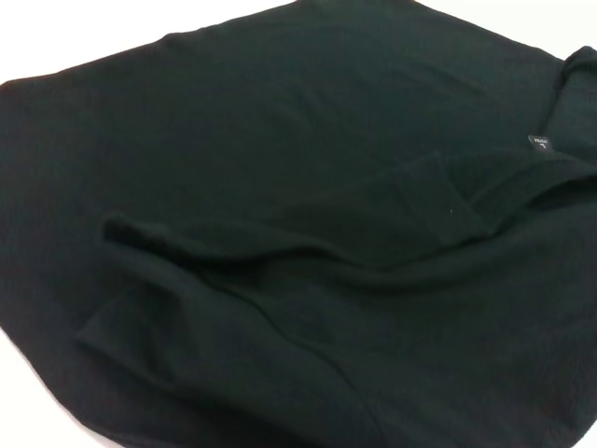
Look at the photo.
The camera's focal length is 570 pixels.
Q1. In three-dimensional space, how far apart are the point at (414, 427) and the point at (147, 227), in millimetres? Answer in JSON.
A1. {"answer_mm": 172}

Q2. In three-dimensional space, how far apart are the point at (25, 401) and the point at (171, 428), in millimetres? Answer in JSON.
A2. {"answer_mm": 60}

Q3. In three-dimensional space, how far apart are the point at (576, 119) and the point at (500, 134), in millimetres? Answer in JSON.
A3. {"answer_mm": 75}

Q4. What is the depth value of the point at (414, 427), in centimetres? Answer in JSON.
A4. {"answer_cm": 23.5}

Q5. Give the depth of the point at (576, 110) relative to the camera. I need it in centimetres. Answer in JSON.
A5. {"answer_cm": 45.7}

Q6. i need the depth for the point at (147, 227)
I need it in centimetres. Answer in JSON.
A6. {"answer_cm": 31.3}

